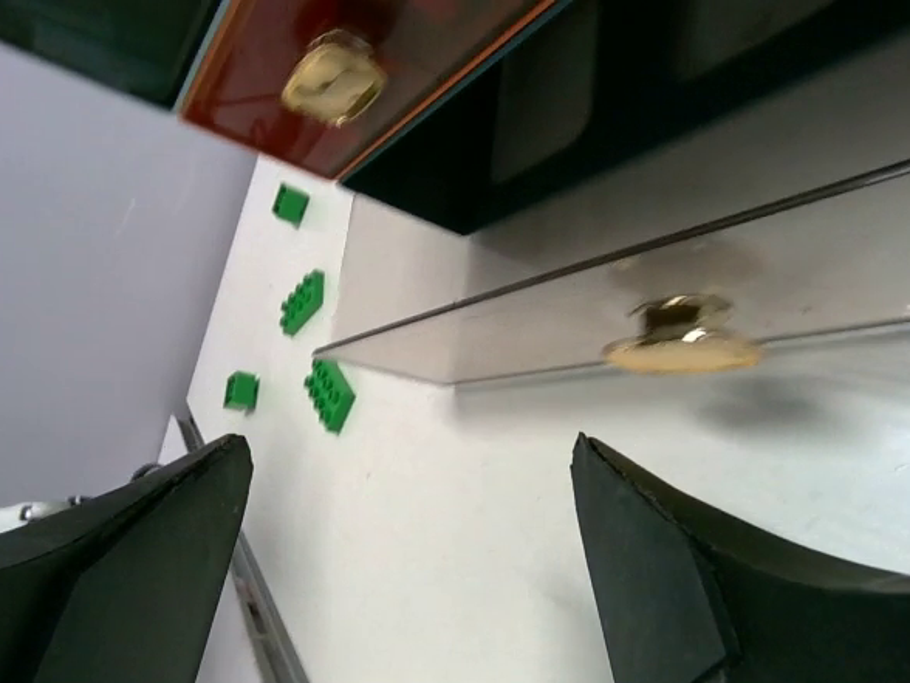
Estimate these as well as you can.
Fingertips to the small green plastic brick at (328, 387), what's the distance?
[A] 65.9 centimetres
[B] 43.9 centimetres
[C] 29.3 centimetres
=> [C]
